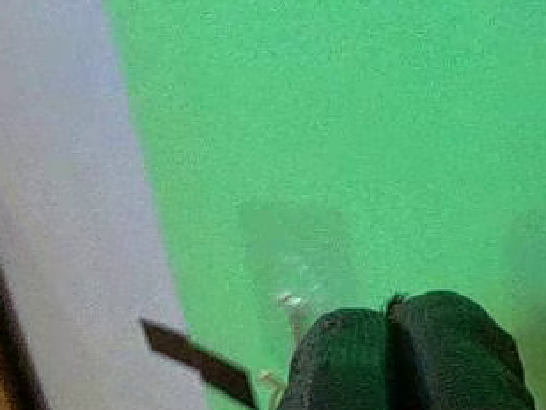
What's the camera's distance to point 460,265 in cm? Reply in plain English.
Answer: I'd say 13.3 cm.
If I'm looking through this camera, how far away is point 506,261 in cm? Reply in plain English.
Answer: 12.3 cm from the camera.
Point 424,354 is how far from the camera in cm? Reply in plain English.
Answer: Looks like 8.0 cm.
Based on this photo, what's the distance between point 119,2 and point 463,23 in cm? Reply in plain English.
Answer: I'd say 15.5 cm.
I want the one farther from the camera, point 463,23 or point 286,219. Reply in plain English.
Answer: Point 286,219 is the more distant one.
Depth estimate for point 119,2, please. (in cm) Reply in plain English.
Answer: Its depth is about 24.5 cm.
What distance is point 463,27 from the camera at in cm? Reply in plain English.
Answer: About 11.9 cm.
